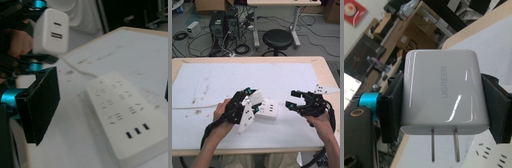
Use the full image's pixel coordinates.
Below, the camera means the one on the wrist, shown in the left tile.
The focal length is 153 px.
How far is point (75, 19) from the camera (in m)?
1.86
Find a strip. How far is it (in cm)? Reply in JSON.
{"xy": [127, 114], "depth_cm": 25.1}
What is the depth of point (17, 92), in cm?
8.4
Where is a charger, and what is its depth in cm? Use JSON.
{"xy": [52, 33], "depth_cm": 15.9}
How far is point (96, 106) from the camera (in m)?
0.29
